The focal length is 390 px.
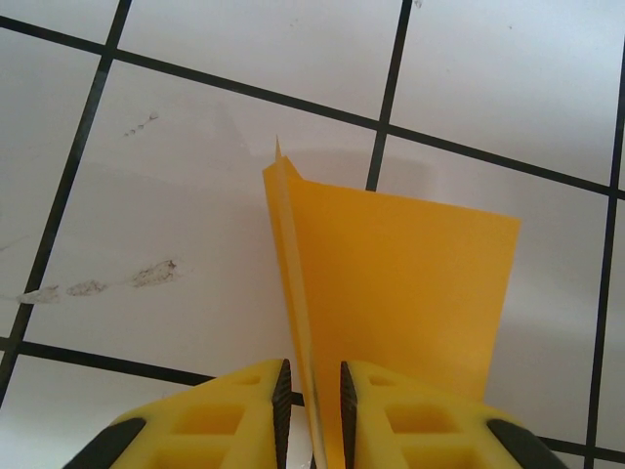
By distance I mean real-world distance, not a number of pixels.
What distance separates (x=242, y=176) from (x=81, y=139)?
0.054 m

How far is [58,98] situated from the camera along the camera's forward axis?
0.418 feet

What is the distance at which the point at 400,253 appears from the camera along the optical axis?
0.135 m

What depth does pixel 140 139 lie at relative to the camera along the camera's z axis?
0.130 m

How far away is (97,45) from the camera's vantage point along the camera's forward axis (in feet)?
0.431

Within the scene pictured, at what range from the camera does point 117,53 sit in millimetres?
132

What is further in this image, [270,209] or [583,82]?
[583,82]

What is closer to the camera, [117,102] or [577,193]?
[117,102]

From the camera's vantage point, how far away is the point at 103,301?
0.122 m

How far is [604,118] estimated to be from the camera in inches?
6.27

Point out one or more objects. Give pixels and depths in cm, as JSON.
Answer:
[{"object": "paper plane", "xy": [400, 275], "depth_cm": 13.4}, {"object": "table", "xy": [488, 79], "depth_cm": 15.3}]

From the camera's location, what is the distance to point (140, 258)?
125 mm

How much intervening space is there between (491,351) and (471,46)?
119 millimetres

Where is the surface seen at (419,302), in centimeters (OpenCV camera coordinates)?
(3.8, 2.3, 13.5)

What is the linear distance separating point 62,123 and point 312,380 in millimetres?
118

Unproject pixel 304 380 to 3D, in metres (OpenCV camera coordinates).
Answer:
(-0.002, 0.047, 0.126)

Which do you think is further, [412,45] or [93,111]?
[412,45]

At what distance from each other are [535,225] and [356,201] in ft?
0.240
